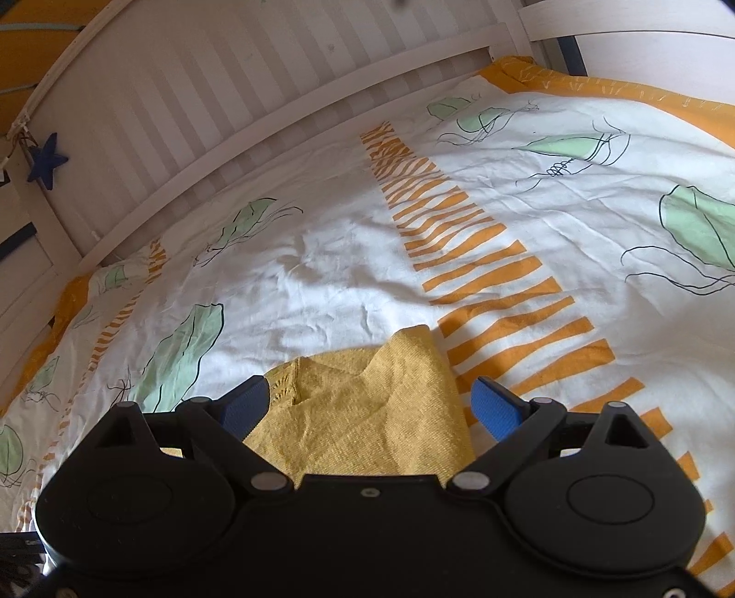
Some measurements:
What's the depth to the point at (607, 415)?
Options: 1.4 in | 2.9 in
2.9 in
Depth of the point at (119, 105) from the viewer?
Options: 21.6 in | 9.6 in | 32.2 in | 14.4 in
32.2 in
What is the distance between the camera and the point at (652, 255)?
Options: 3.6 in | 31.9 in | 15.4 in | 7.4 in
7.4 in
